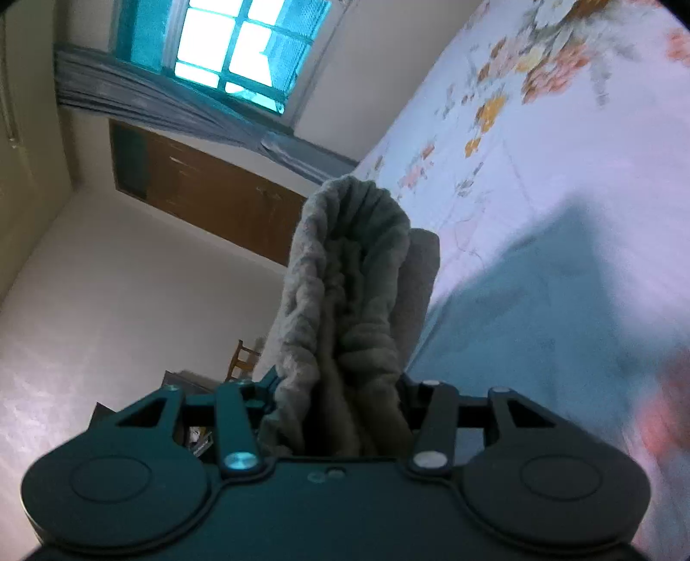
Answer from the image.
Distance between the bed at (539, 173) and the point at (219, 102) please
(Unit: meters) about 1.78 m
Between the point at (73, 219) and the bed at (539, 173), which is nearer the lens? the bed at (539, 173)
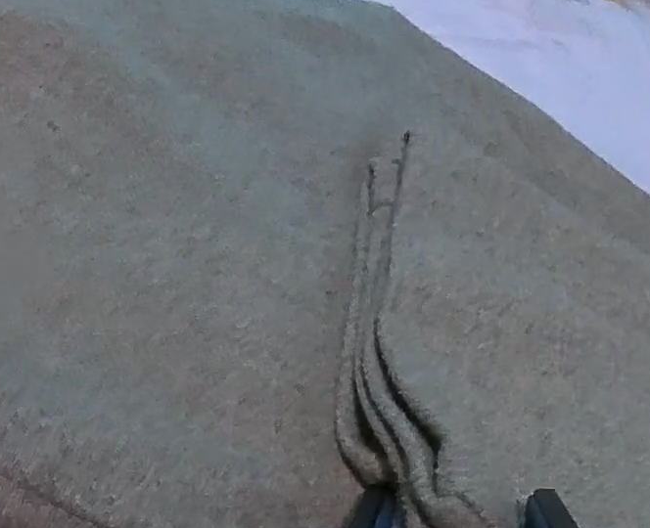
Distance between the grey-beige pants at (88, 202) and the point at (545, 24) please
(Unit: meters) about 0.38 m
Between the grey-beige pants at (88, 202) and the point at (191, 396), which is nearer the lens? the point at (191, 396)
